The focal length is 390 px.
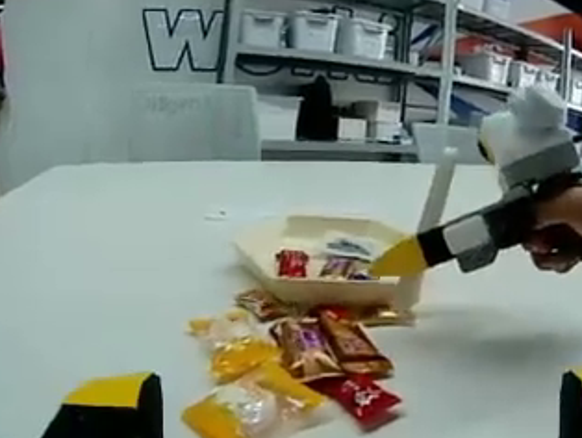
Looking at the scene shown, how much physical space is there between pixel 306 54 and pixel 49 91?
1.785m

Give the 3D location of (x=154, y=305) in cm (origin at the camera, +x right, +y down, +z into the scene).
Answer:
(-12.8, 7.9, 34.3)

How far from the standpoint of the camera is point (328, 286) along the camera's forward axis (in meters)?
0.331

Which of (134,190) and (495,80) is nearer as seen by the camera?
(134,190)

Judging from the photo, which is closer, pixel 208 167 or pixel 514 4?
pixel 208 167

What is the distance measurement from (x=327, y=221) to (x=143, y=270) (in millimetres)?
244

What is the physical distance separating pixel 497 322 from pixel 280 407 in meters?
0.226

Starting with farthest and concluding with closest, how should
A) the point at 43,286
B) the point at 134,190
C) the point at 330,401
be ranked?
1. the point at 134,190
2. the point at 43,286
3. the point at 330,401

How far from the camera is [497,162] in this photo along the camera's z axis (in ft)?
0.883

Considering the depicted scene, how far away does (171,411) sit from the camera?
216 mm

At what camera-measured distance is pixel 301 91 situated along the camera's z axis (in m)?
2.896

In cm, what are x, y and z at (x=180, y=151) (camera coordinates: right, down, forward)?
(-38.7, -22.8, 131.0)

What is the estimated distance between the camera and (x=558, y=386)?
0.219 metres

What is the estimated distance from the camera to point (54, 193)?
0.738 meters

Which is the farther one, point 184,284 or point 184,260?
point 184,260

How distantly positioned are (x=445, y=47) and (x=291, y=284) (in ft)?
8.977

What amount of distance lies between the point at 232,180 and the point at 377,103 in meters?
2.052

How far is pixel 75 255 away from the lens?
1.442 ft

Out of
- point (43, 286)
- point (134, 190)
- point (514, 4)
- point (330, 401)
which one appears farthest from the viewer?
point (514, 4)

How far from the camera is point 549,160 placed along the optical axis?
0.778ft

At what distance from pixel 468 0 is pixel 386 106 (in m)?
1.126

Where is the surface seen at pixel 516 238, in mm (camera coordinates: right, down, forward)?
(160, 15, 248)

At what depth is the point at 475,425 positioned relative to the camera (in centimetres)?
19.9
